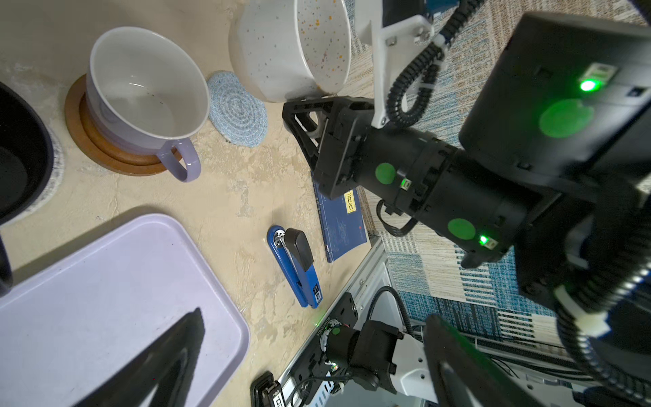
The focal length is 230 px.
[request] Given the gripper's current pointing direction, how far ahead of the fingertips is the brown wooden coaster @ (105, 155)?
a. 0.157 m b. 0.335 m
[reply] a.
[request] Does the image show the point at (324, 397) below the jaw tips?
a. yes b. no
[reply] a.
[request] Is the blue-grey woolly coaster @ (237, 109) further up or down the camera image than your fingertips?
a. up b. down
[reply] a.
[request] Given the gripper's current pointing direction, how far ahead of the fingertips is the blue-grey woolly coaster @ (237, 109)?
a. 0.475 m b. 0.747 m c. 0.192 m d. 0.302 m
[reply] d.
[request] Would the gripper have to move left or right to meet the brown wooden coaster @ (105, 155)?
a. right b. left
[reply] b.
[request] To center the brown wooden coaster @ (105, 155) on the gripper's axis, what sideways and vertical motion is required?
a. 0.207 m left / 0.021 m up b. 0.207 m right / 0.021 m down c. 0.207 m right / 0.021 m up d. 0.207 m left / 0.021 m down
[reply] a.
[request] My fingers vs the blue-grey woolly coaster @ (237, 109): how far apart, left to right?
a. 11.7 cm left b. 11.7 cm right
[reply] a.
